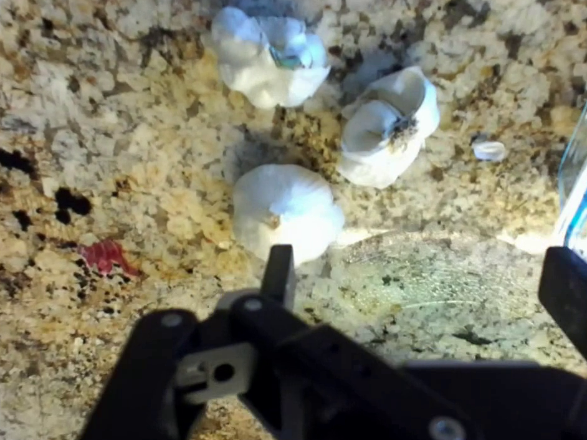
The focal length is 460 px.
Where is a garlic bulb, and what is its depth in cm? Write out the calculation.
Pixel: (274, 67)
Edges: (215, 51), (328, 72)
Apparent size = √((328 − 215)² + (72 − 51)²) = 115 px
True size ≈ 5.5 cm
Depth = focal length × true size / apparent size = 460 × 5.5 / 115 = 22.0 cm
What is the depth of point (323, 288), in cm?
30.7
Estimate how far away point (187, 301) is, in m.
0.32
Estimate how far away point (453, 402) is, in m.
0.09
